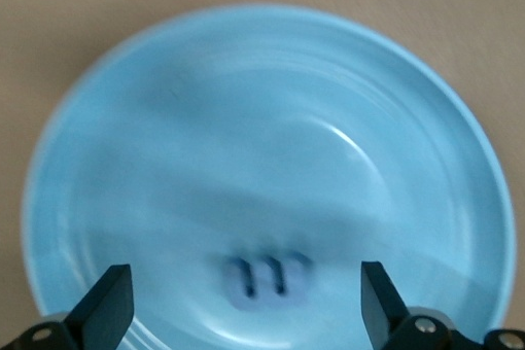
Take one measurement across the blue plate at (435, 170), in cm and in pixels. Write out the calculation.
Real size ~ 18.9 cm
Edges: (26, 190), (508, 190)
Apparent size = 508 - 26 = 482 px
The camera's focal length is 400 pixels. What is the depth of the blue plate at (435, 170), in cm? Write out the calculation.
Distance = focal length * real size / apparent size = 400 * 18.9 / 482 = 15.7 cm
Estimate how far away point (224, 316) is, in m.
0.19
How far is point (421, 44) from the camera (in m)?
0.16
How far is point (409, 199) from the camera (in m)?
0.17
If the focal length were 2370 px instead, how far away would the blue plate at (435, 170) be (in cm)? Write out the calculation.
Distance = focal length * real size / apparent size = 2370 * 18.9 / 482 = 92.9 cm
